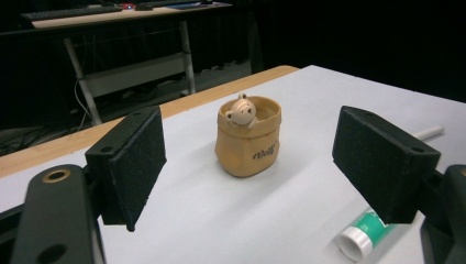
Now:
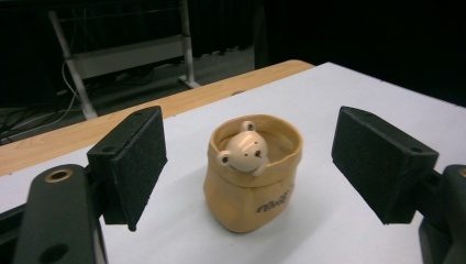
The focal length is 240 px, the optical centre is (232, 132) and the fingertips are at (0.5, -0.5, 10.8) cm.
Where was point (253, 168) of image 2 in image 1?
[247, 122]
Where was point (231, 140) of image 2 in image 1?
[233, 105]
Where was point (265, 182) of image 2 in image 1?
[256, 134]
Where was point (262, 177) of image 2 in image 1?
[254, 130]
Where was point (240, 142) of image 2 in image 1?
[238, 105]
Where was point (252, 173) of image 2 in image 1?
[247, 126]
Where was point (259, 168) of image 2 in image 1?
[252, 123]
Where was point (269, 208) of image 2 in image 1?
[261, 156]
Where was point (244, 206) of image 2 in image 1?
[243, 153]
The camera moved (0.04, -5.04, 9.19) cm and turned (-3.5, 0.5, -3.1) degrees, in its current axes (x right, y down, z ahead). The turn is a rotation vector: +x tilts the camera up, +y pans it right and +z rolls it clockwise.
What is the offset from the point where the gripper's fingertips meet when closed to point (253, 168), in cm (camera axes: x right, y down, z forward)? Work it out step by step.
Match in image 1: (247, 122)
Lens distortion: small
With the camera's turn undone = (247, 122) rotated by (3.5, -0.5, 3.1) degrees = (246, 108)
Parallax in y = 108 - 168 = -60 px
Pixels from centre = 108 - 132 = -24 px
Depth = (focal length * move down - pixels from centre * move ahead) / parallax = (240 * (-5.04) - (-24) * 9.19) / (-60) = (-1209.6 - (-220.56)) / (-60) = -989.04 / (-60) = 16.5 cm
Right of the camera = (x - centre x) * depth / focal length = (253 - 232) * 16.5 / 240 = 1.4 cm
Down from the camera = (y - centre y) * depth / focal length = (168 - 132) * 16.5 / 240 = 2.5 cm
From the fingertips = (right, down, depth) - fingertips = (1.4, 2.5, 16.5) - (0.5, -0.5, 10.8) = (0.9, 3.0, 5.7) cm
Would closing now pinch that exact spot? no
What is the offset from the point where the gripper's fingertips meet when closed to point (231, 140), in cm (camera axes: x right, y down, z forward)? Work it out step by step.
Match in image 1: (233, 105)
Lens distortion: small
With the camera's turn undone = (233, 105) rotated by (3.5, -0.5, 3.1) degrees = (233, 90)
Parallax in y = 90 - 140 = -50 px
Pixels from centre = 90 - 132 = -42 px
Depth = (focal length * move down - pixels from centre * move ahead) / parallax = (240 * (-5.04) - (-42) * 9.19) / (-50) = (-1209.6 - (-385.98)) / (-50) = -823.62 / (-50) = 16.5 cm
Right of the camera = (x - centre x) * depth / focal length = (231 - 232) * 16.5 / 240 = -0.1 cm
Down from the camera = (y - centre y) * depth / focal length = (140 - 132) * 16.5 / 240 = 0.6 cm
From the fingertips = (right, down, depth) - fingertips = (-0.1, 0.6, 16.5) - (0.5, -0.5, 10.8) = (-0.6, 1.1, 5.7) cm
Would closing now pinch that exact spot? no
